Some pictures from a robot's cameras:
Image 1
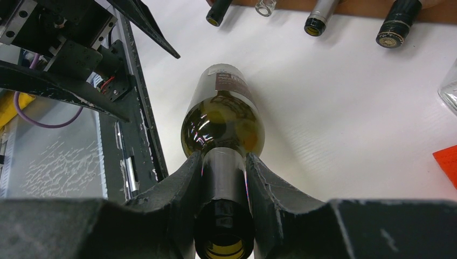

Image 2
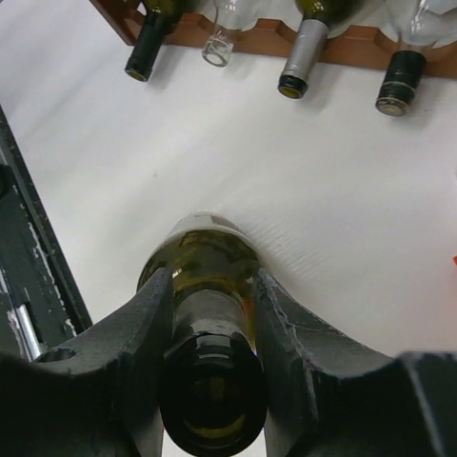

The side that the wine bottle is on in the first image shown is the right.
